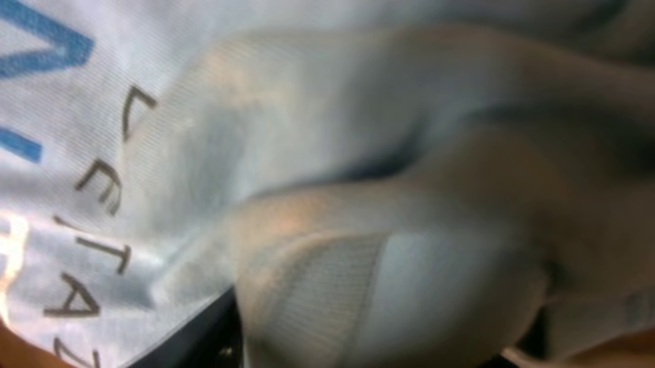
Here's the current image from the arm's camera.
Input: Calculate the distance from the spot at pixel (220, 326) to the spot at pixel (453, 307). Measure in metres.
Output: I'd say 0.053 m.
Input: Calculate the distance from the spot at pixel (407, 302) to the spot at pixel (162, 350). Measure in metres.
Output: I'd say 0.050 m.
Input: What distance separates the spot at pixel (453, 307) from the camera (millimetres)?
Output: Depth: 73 mm.
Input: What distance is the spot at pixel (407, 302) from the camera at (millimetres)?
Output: The spot at pixel (407, 302) sits about 74 mm away.
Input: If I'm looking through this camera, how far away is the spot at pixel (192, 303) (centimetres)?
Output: The camera is 10.9 cm from the spot at pixel (192, 303).
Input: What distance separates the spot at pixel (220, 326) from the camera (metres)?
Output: It's roughly 0.077 m from the lens.
